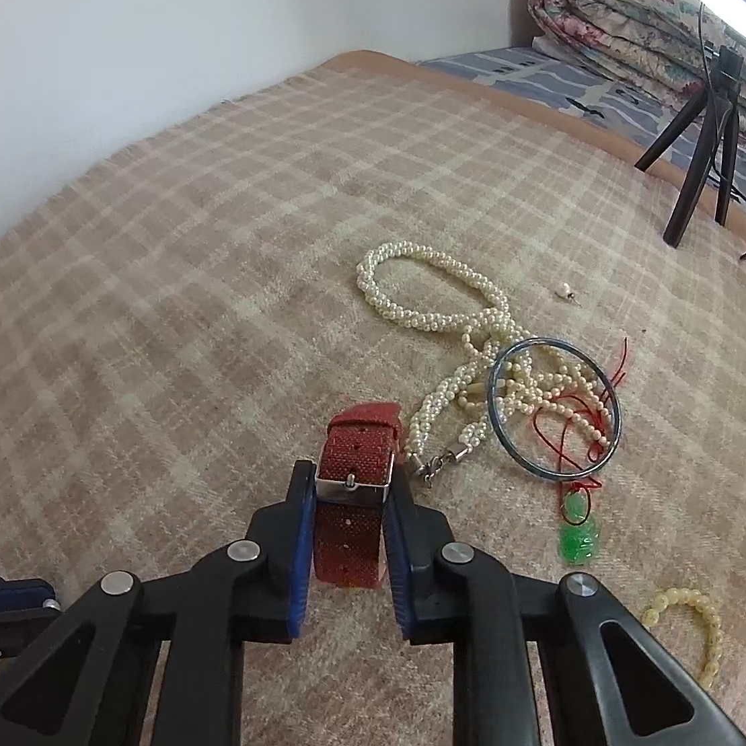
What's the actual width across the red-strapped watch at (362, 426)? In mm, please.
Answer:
Approx. 18 millimetres
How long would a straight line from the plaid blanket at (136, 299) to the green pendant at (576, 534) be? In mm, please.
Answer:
Approx. 257 millimetres
